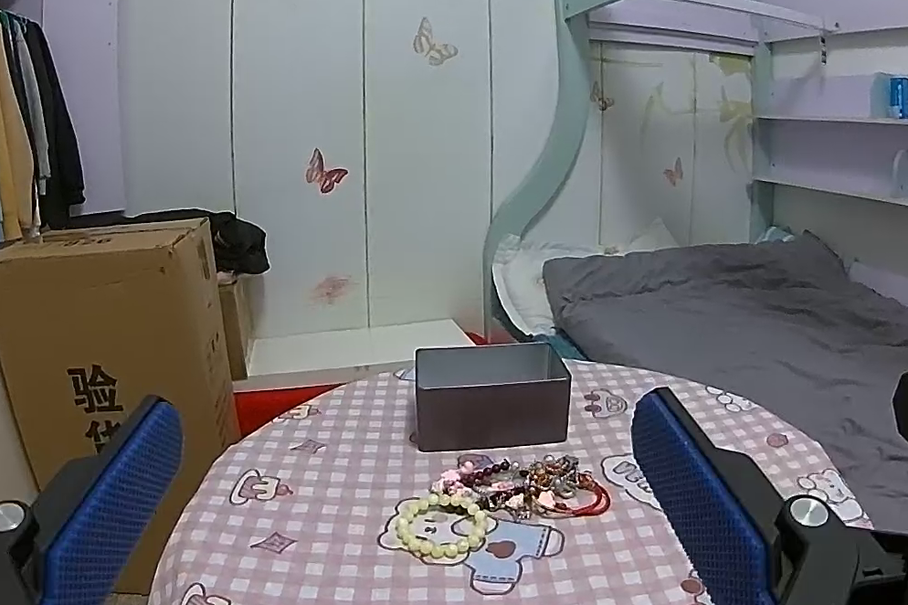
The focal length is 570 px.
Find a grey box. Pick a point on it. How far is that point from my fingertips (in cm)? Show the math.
Where the fingertips would meet: at (407, 385), depth ~ 13.1 cm
Grey box: at (490, 397), depth ~ 48.4 cm
Ahead = object depth - fingertip depth = 48.4 - 13.1 = 35.3 cm
Right of the fingertips ~ 7.2 cm
Down from the fingertips ~ 10.6 cm
Total distance = sqrt(ahead**2 + right**2 + down**2) = sqrt(35.3**2 + 7.2**2 + 10.6**2) = 37.6 cm
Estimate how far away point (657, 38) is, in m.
1.745
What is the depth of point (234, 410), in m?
1.260
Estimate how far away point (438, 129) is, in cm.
169.7
